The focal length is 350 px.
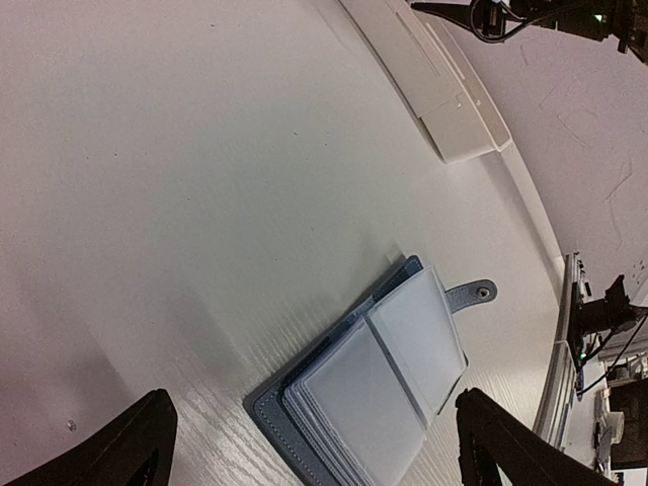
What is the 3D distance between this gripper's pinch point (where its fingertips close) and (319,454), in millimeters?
79

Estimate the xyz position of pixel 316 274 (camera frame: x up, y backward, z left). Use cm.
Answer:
(-2.1, -19.3, -0.1)

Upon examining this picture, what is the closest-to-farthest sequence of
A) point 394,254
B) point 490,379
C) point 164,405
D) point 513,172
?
point 164,405 → point 394,254 → point 490,379 → point 513,172

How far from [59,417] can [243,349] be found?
0.089m

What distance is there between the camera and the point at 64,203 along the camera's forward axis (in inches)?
4.74

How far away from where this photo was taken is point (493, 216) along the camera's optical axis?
15.33 inches

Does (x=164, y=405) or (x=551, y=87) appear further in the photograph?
(x=551, y=87)

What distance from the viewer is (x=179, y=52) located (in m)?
0.180

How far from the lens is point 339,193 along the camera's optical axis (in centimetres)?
22.5

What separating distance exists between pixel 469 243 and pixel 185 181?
273mm

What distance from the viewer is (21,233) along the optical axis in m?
0.106

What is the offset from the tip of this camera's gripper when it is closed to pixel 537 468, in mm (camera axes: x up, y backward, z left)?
(5, 43, -46)

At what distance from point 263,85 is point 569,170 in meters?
0.677

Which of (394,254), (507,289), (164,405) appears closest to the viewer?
(164,405)

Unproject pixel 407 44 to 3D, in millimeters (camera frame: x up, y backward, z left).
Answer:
(198, -307, -95)

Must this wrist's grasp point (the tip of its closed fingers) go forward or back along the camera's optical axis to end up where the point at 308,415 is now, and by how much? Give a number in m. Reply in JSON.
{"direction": "forward", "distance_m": 0.058}

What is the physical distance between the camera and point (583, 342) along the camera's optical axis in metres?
0.493

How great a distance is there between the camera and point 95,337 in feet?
0.376

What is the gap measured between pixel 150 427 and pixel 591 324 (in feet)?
2.294

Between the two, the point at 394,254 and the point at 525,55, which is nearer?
the point at 394,254

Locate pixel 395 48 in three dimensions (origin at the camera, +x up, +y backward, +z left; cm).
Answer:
(19.8, -31.8, -8.5)

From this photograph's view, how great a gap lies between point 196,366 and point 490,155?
48.3 centimetres

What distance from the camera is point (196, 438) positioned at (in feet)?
0.411

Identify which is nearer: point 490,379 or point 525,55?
point 490,379

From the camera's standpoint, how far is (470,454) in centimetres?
8.0

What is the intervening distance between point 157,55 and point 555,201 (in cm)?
76.7

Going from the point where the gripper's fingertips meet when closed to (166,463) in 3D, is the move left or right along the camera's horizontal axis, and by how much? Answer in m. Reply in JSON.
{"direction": "left", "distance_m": 0.045}
